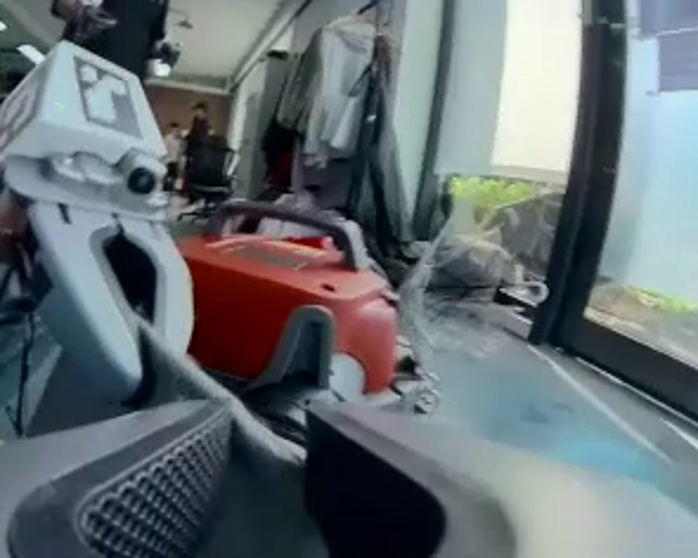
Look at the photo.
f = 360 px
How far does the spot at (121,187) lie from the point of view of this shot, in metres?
0.167 m
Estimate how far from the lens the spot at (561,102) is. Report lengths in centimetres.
129.3 cm
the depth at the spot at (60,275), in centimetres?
12.2 cm
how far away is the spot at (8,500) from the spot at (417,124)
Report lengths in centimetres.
205.2 cm
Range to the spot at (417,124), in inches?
72.7 in
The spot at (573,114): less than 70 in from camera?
Yes
